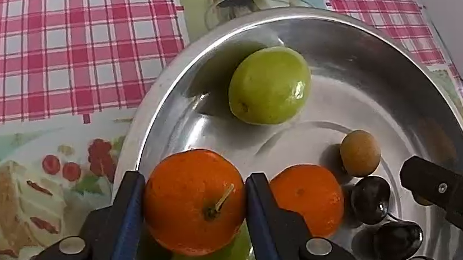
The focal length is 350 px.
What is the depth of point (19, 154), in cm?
15.7
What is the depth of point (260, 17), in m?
0.18
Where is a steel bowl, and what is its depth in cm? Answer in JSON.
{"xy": [297, 27], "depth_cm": 19.3}
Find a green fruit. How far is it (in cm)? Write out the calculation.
Position in the image: (269, 84)
Edges: (269, 47), (269, 125)
Size in the image = 125 - 47 = 78 px
True size ≈ 4.0 cm
Distance from the camera = focal length × true size / size in the image = 350 × 4.0 / 78 = 17.9 cm
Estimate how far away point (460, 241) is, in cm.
16.3
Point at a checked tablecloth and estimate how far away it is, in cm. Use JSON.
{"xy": [72, 9], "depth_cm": 20.0}
